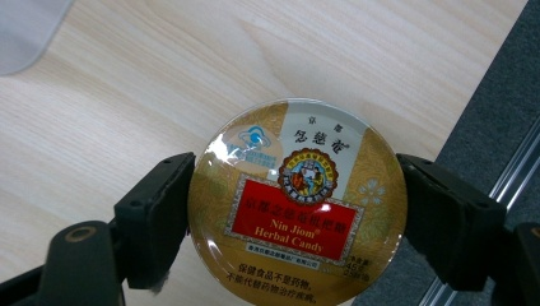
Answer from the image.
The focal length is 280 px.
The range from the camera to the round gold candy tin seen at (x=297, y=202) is 8.2 cm.
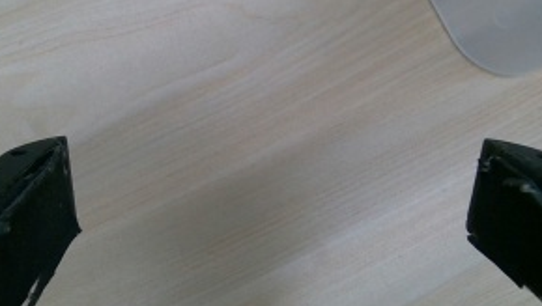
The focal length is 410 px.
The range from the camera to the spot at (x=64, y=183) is 8.4 cm.
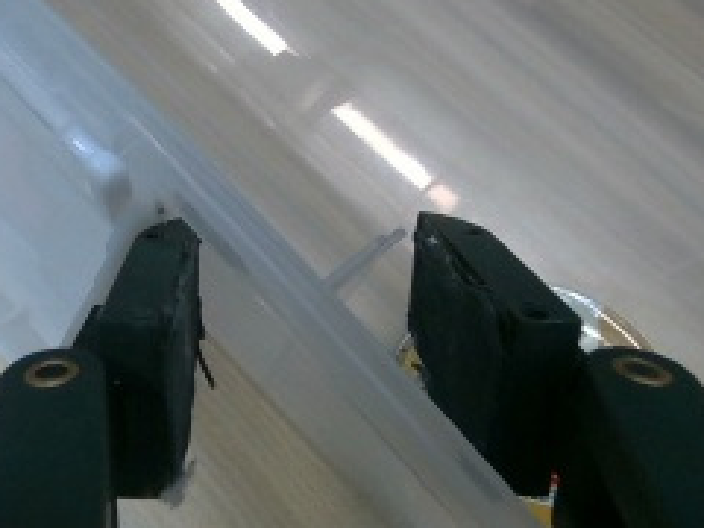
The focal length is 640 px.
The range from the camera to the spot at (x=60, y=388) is 6.4 cm.
